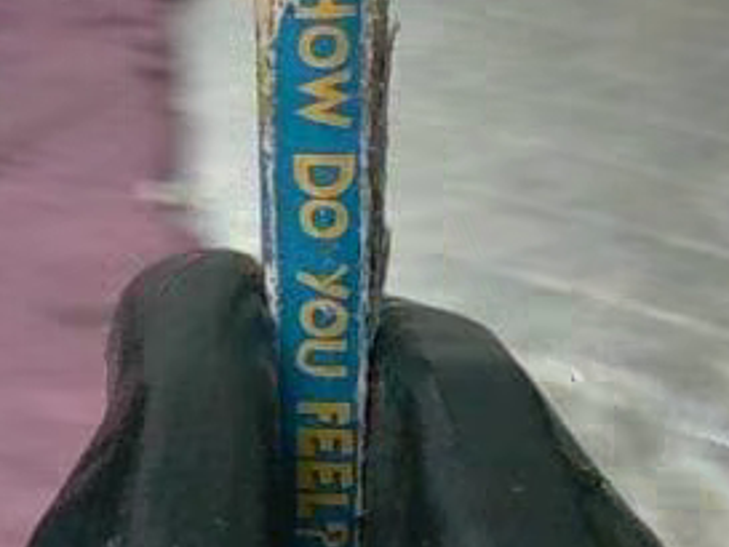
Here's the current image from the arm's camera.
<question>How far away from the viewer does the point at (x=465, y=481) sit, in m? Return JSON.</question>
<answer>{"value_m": 0.071}</answer>
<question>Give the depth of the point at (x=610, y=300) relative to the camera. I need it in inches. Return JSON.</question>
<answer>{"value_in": 29.7}</answer>
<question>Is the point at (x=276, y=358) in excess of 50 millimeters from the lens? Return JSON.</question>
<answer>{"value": true}</answer>
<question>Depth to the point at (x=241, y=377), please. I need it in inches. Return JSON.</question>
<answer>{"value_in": 3.1}</answer>
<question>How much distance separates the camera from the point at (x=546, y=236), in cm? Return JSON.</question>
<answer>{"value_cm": 82.4}</answer>
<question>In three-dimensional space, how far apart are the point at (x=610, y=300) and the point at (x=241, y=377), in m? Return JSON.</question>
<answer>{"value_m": 0.698}</answer>
